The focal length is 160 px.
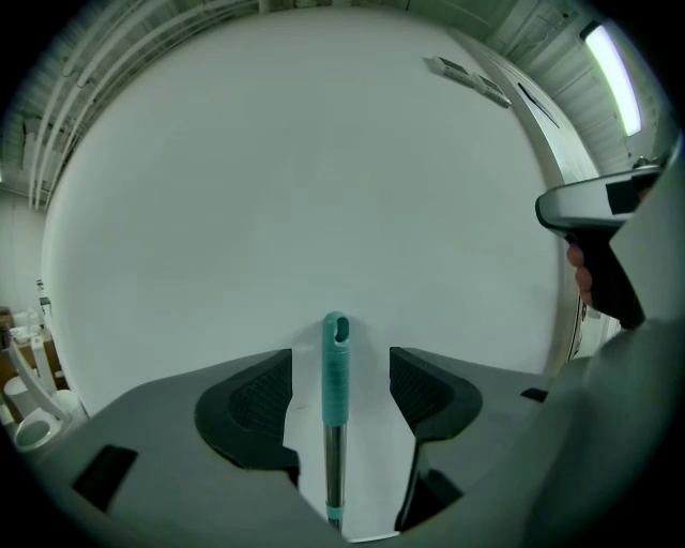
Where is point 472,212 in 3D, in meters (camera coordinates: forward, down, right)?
(0.166, -0.077, 0.163)

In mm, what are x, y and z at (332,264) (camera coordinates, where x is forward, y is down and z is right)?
(156, -8, -11)

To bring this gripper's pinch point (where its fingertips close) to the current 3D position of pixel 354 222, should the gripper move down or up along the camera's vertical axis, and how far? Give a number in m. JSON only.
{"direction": "up", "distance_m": 0.105}

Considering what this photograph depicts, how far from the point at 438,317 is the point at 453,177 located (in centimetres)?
17.5

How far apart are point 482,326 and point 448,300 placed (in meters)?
0.070

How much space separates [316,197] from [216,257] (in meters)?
0.126

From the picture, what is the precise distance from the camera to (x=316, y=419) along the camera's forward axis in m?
0.149

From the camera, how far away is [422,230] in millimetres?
162

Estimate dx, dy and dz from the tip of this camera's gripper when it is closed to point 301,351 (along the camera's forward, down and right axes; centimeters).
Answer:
(4.1, 2.6, -5.1)

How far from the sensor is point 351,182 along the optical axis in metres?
0.158

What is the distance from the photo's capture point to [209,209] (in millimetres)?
149

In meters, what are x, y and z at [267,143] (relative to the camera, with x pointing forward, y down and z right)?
(0.152, -0.155, -0.092)

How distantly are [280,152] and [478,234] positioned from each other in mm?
259

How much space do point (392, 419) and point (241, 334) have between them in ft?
0.669

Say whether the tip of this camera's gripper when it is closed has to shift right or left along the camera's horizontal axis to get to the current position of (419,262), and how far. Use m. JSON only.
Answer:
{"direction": "right", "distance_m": 0.071}

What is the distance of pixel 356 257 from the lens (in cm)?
15.7

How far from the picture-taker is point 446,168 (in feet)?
0.538

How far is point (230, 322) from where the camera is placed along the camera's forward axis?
0.486 ft

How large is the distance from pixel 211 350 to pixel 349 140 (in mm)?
293

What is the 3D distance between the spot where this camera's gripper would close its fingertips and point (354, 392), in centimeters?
8.9

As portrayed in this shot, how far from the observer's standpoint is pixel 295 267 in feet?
0.505

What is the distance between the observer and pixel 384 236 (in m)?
0.159
